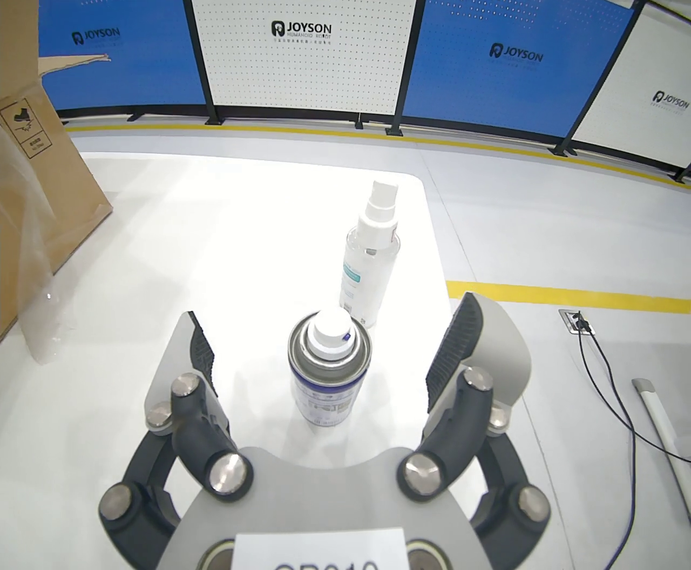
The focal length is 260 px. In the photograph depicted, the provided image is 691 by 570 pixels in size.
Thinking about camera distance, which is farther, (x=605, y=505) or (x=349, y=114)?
(x=349, y=114)

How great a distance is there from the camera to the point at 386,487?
59 mm

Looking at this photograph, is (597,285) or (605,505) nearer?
(605,505)

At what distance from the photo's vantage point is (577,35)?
1.51 meters

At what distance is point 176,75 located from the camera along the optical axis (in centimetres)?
184.6

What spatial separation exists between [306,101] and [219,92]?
0.68 metres

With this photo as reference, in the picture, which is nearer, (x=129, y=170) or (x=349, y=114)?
(x=129, y=170)

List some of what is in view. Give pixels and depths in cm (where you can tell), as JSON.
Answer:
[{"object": "blue-labelled spray can", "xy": [329, 366]}, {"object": "cable", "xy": [610, 375]}, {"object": "white spray bottle", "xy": [372, 255], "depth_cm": 18.1}, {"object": "clear plastic sheet", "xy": [32, 269]}]

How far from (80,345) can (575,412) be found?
1.24m

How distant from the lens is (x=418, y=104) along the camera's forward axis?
6.491ft

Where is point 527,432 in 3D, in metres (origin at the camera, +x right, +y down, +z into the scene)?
(0.588, 0.447, 0.774)

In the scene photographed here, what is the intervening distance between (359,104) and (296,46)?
0.59m

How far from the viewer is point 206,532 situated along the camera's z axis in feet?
0.18

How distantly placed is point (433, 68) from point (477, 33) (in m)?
0.34

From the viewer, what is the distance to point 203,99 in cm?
197.2

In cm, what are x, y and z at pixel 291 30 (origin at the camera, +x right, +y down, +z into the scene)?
(-29.7, -174.2, 165.2)

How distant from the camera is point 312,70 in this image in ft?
6.03

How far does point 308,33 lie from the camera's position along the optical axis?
1661 mm
